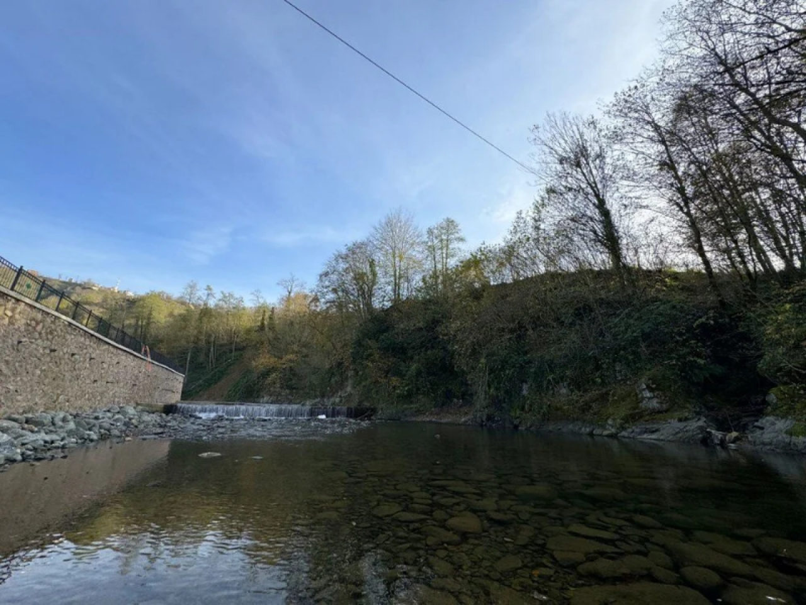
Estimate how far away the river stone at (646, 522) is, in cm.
365.1
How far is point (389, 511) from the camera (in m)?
4.090
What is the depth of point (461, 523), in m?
3.646
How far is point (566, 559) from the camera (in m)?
2.895
